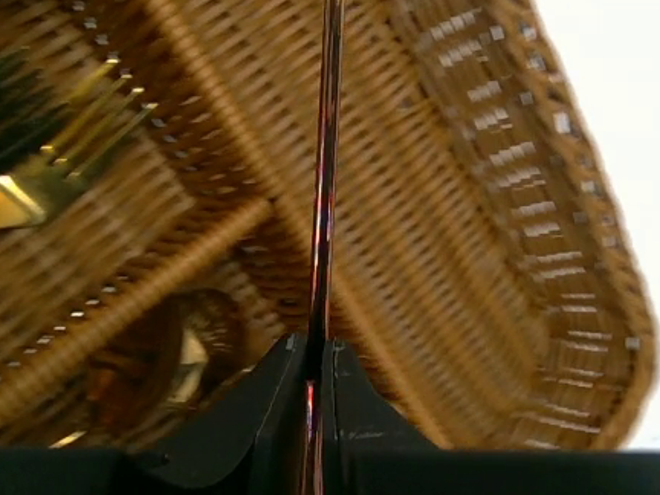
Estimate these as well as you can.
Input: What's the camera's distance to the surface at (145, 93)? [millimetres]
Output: 189 millimetres
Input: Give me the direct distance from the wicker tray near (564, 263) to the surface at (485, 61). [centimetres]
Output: 10.0 centimetres
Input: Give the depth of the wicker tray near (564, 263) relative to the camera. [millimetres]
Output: 276 millimetres
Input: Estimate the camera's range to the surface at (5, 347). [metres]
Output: 0.182 metres
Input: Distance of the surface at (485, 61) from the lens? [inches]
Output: 9.5 inches
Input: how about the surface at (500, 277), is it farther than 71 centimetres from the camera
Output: no
